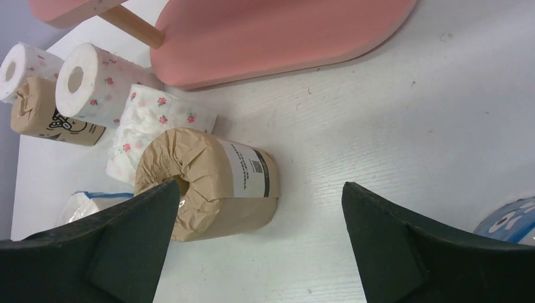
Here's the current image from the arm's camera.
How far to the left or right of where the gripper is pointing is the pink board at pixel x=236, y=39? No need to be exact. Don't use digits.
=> Three centimetres left.
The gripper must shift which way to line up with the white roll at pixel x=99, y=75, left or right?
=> Left.
